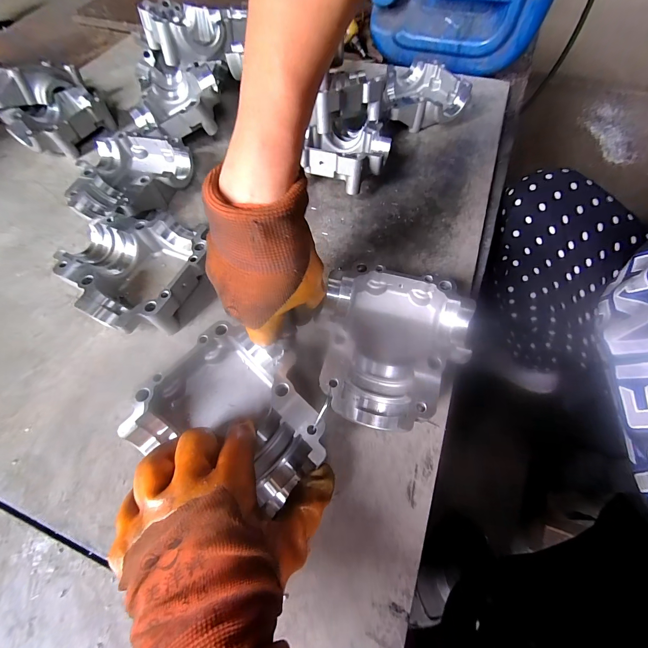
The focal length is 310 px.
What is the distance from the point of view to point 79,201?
14.44 inches

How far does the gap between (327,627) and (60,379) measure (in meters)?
0.318

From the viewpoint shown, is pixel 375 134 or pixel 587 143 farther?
pixel 587 143

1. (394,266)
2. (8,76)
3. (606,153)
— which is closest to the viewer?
(394,266)

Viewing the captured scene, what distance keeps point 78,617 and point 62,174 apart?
1.793ft

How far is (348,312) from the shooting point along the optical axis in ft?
0.976

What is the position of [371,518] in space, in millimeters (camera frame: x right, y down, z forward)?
(37, 152, 241)

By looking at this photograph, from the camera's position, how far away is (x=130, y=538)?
184 millimetres

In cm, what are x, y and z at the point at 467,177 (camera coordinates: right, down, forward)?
(19.7, -20.1, 42.2)

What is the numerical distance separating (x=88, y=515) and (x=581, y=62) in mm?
2005

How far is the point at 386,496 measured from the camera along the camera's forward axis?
0.247 m

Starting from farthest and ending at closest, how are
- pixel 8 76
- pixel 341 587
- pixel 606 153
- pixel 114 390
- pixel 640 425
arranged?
pixel 606 153 → pixel 8 76 → pixel 114 390 → pixel 341 587 → pixel 640 425

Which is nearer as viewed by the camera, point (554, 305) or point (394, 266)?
point (394, 266)

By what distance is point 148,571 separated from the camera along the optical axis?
16.6 centimetres

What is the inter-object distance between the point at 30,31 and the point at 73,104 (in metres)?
0.480

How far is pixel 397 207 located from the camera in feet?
1.303

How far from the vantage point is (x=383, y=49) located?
57.6 centimetres

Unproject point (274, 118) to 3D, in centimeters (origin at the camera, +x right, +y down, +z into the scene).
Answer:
(-2.7, -11.2, 16.7)

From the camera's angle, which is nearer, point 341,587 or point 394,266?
point 341,587

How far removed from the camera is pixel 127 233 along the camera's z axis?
337 millimetres

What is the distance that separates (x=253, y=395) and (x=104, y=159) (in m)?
0.394

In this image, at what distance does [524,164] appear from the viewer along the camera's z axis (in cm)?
110.1

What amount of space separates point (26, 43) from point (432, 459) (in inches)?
45.45
